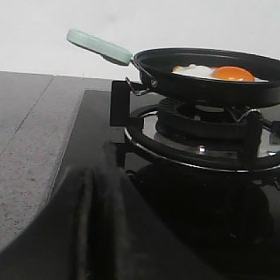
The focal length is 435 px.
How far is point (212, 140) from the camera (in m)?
0.422
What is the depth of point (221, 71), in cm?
45.8
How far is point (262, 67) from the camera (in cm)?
48.1
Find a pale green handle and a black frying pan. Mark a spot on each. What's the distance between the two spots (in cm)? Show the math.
Pale green handle: pixel (98, 46), depth ≈ 38.1 cm
Black frying pan: pixel (214, 90), depth ≈ 37.3 cm
Difference in the image plane ≈ 10.6 cm
Depth difference = 38.1 - 37.3 = 0.8 cm
Distance = sqrt(difference in the image plane^2 + depth difference^2) = sqrt(10.6^2 + 0.8^2) = 10.6 cm
